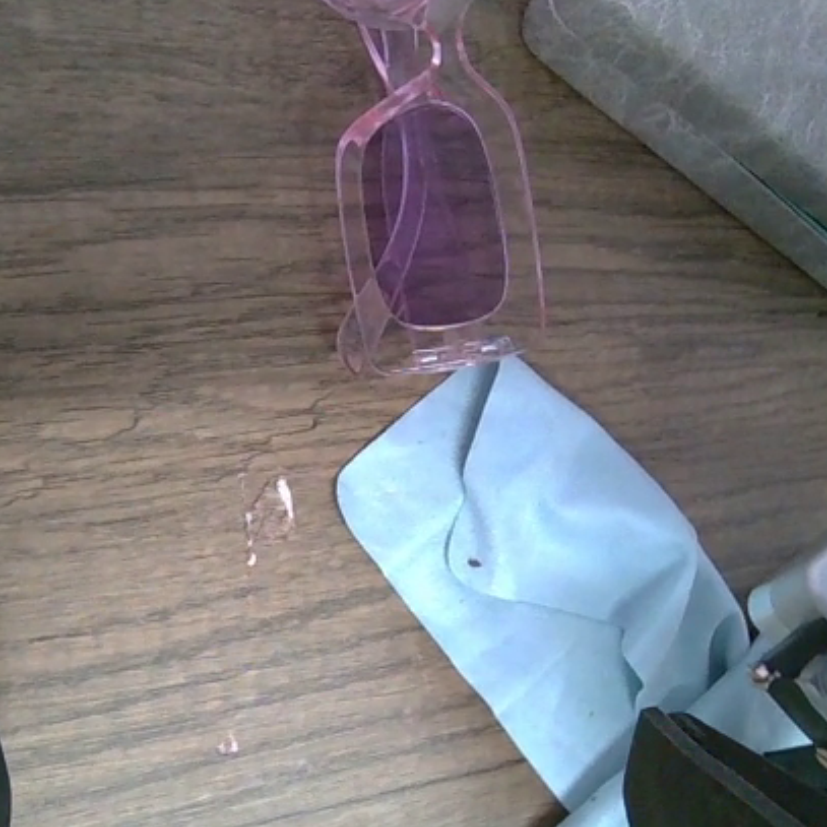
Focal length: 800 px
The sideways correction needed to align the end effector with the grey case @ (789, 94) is 0.123 meters right.
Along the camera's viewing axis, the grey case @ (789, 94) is 0.205 meters out.
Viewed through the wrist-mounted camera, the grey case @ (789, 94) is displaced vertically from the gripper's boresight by 0.075 meters up.
